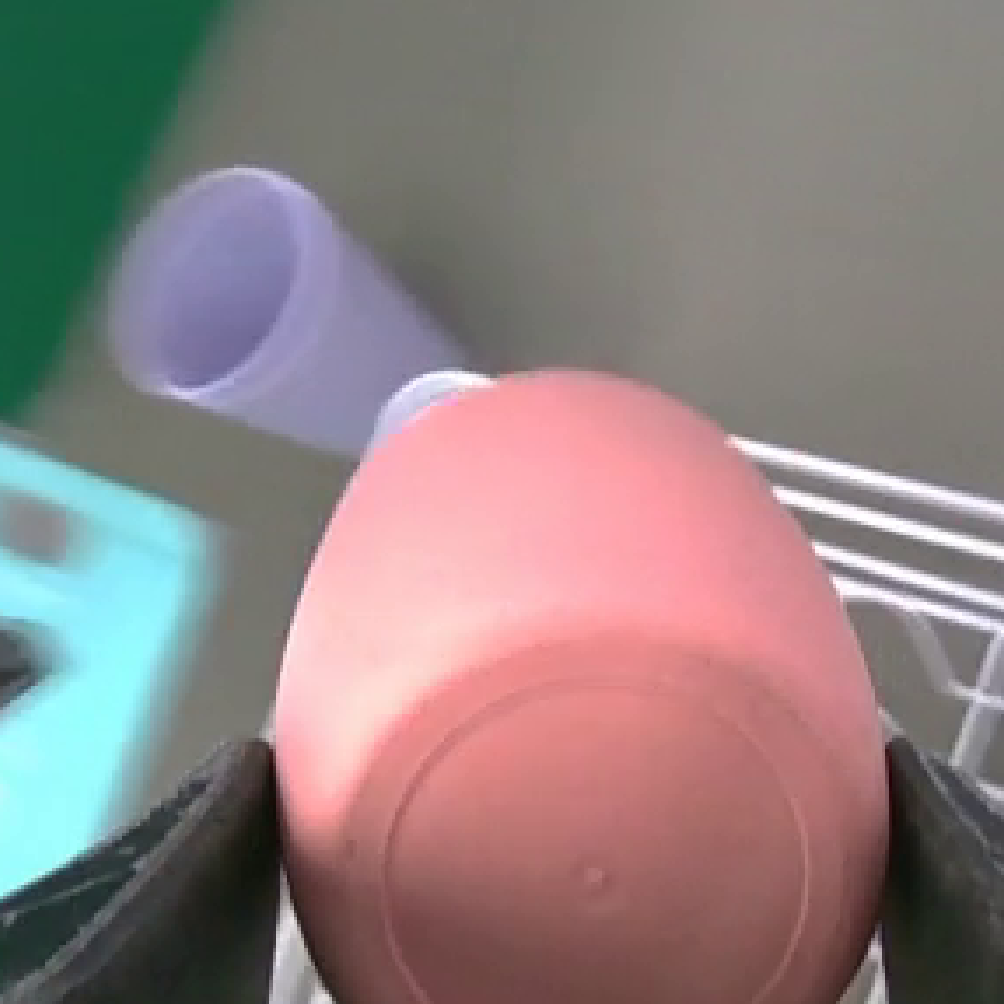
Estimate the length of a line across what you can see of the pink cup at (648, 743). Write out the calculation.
Actual span ~ 5.4 cm
Endpoints: (280, 778), (879, 722)
Apparent span = sqrt((879 - 280)**2 + (778 - 722)**2) = 602 px
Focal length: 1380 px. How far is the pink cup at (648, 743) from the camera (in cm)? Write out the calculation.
Depth = focal length * actual span / apparent span = 1380 * 5.4 / 602 = 12.4 cm
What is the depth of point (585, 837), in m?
0.12
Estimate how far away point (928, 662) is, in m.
0.47
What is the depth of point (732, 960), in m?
0.12
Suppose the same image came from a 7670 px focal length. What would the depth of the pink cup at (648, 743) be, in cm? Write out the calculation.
Depth = focal length * actual span / apparent span = 7670 * 5.4 / 602 = 68.8 cm
